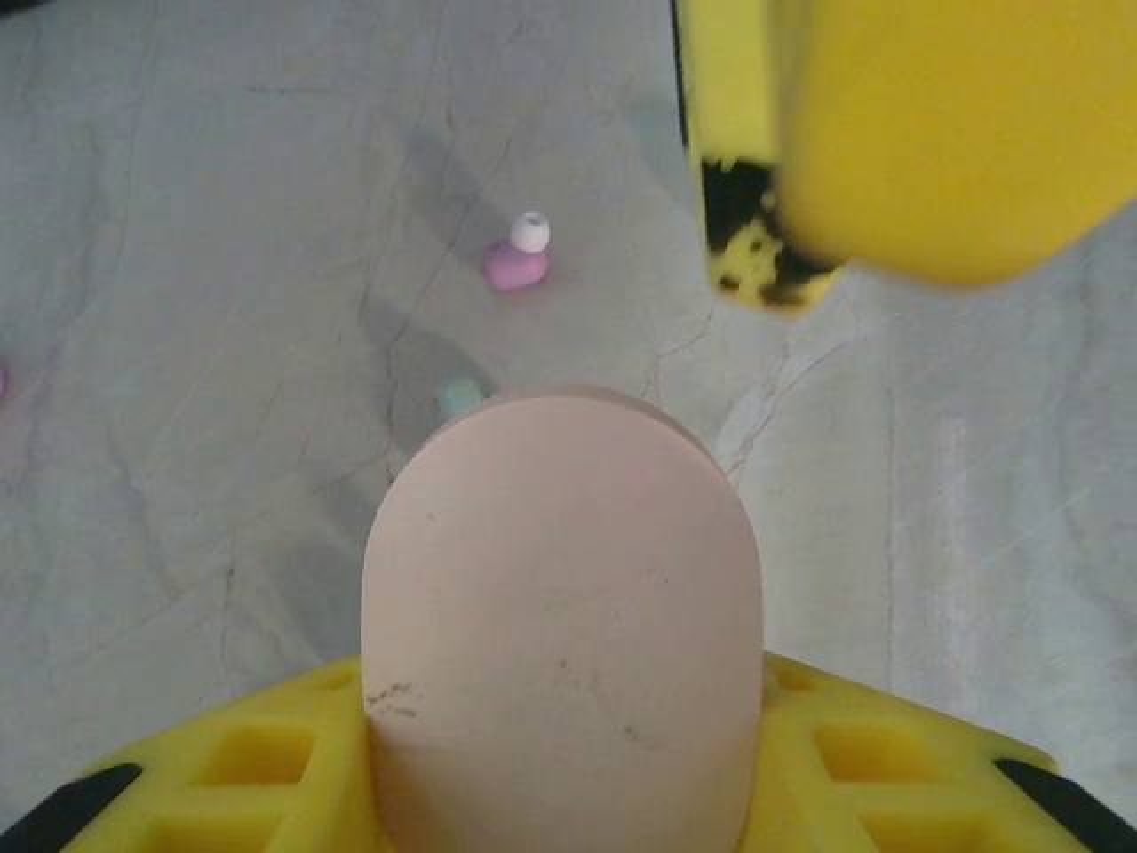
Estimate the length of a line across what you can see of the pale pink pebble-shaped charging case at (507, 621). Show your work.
True size ≈ 3.8 cm
Opposite edges: (363, 621), (761, 621)
Size in pixels = 761 - 363 = 398 px
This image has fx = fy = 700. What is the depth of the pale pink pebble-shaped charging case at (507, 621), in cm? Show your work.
Distance = focal length · true size / size in pixels = 700 · 3.8 / 398 = 6.7 cm
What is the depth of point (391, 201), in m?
0.25
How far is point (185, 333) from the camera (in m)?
0.24
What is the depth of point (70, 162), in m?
0.27
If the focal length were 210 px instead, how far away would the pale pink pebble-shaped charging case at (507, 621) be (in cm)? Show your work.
Distance = focal length · true size / size in pixels = 210 · 3.8 / 398 = 2.0 cm
